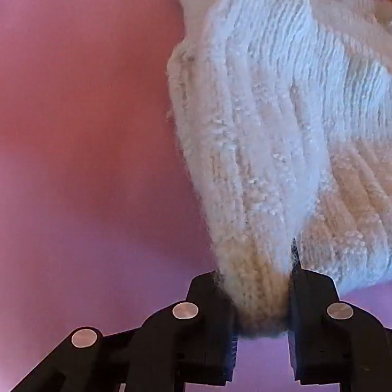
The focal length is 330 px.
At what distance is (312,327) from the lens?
2.94 inches

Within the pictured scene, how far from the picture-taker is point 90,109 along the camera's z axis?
6.94 inches

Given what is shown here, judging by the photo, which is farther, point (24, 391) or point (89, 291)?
point (89, 291)

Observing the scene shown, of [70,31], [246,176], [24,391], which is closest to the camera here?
[24,391]

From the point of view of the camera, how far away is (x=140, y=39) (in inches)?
8.18

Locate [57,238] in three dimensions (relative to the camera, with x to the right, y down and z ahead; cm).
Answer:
(-6.6, 2.0, 14.6)

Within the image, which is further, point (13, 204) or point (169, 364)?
point (13, 204)

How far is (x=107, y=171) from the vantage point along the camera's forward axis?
0.166m

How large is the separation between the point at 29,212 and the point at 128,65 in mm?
111

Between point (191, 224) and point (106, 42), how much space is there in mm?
131

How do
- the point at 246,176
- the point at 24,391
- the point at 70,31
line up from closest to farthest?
the point at 24,391 → the point at 246,176 → the point at 70,31

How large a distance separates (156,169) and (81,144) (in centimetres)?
4.3

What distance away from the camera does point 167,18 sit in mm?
223

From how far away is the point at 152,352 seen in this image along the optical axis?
0.070m

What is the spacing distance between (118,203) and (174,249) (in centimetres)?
3.6

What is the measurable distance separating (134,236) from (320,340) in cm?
10.7

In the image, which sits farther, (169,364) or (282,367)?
(282,367)

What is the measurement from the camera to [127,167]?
0.561 ft

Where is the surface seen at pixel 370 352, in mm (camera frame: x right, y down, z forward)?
(37, 36, 61)

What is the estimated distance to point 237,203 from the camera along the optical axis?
12.3cm

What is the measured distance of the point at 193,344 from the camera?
76 mm

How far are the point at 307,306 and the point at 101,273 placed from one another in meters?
0.098

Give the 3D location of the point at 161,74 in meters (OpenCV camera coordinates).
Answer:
(-0.024, -0.076, 0.203)
